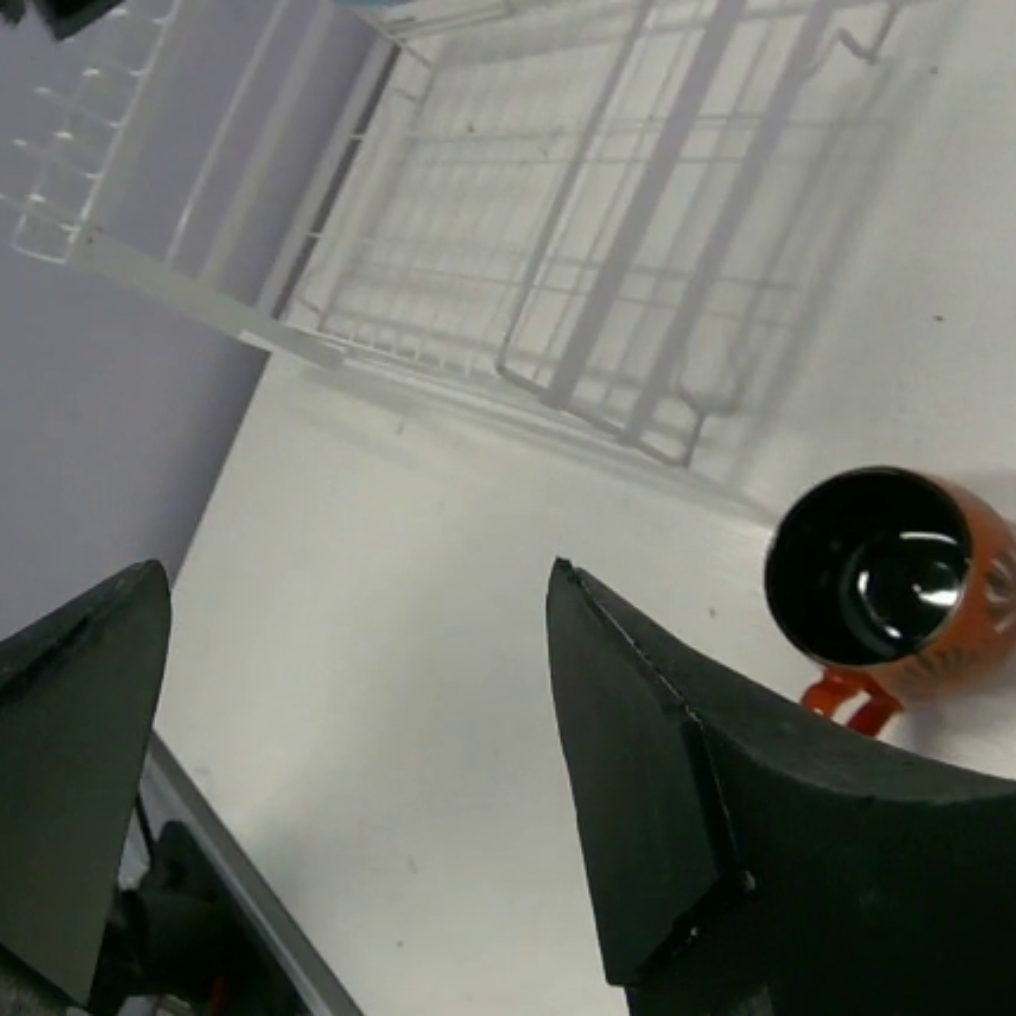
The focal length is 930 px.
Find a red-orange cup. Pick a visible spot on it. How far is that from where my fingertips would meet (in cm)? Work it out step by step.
Where the fingertips would meet: at (353, 585), depth ≈ 14.9 cm
Red-orange cup: at (898, 582), depth ≈ 35.2 cm
Forward = object depth - fingertip depth = 35.2 - 14.9 = 20.3 cm
Right of the fingertips ≈ 20.0 cm
Down from the fingertips ≈ 2.5 cm
Straight-line distance = √(forward² + right² + down²) = √(20.3² + 20.0² + 2.5²) = 28.6 cm
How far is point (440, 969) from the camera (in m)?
0.479
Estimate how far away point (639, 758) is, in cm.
9.3
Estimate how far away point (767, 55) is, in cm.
50.3
